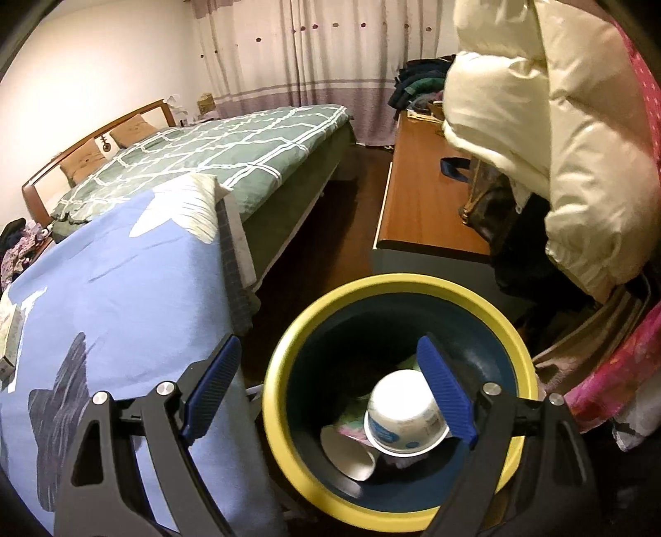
The depth offset of pixel (171, 132) relative to the wooden desk near (426, 198) is 133cm.
Out of the yellow-rimmed dark blue bin near (314, 331) and pixel (420, 65), the one further from the camera is pixel (420, 65).
Looking at pixel (334, 116) and pixel (303, 186), the one further back is pixel (334, 116).
